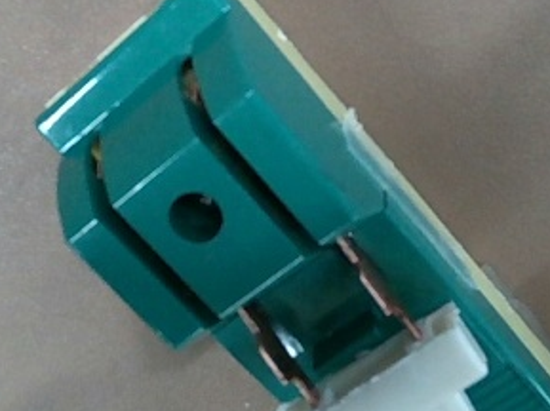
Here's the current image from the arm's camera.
Prompt: From the viewpoint of this shot, is the switch at pixel x=307, y=290 under 8.3 centimetres away? Answer yes or no.
Response: No.

Prompt: Which one's nearer, the spot at pixel x=10, y=105 or the spot at pixel x=151, y=155?
Response: The spot at pixel x=151, y=155.

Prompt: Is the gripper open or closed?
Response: Can't tell; no gripper is visible.

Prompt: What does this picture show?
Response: It shows a close-up of a glossy green plastic device with two slots, a round hole and copper-coloured metal strips, set against a plain brown surface.

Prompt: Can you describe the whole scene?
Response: A glossy green plastic device, which looks like an electrical knife switch, lies diagonally across the view over a plain brownish surface. Its raised cover has two long slots and a round hole, and two copper-coloured metal strips run from it towards a white part near the bottom. A pale cream edge runs along the side of the device, and the image is a little blurry.

